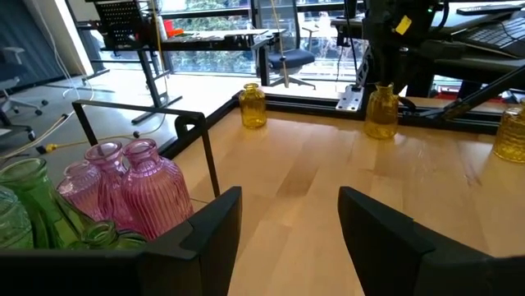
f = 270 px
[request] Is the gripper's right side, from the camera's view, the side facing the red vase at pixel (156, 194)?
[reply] no
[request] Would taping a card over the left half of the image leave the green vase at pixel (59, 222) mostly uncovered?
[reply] no
